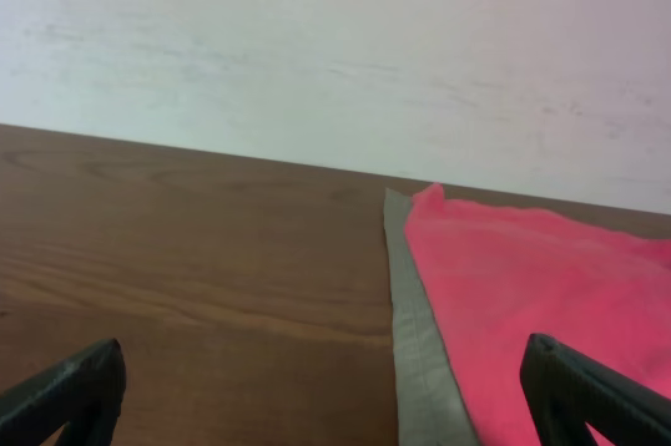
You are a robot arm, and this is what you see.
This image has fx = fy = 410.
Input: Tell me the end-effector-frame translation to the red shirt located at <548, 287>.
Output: 20.3 cm to the right, then 13.0 cm down, then 23.3 cm forward
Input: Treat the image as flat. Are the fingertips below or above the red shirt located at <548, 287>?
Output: Below
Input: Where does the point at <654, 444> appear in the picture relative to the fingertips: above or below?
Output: Below
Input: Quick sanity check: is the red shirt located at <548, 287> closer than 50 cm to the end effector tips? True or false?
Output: True
